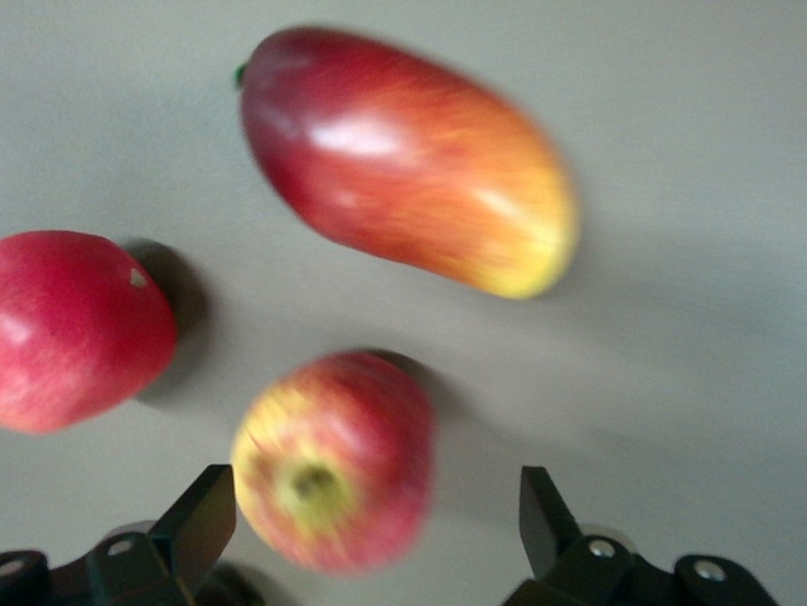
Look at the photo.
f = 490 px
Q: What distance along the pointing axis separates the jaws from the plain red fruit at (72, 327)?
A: I'd say 0.009 metres.
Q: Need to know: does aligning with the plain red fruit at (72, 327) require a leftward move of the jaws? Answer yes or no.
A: Yes
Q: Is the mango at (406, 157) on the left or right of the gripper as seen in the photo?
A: Right, no doubt.
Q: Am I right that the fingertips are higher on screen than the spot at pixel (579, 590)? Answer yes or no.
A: Yes.
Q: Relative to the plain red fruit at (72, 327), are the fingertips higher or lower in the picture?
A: In the picture, the fingertips appear lower than the plain red fruit at (72, 327).
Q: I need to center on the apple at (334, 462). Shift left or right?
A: I'm going with left.
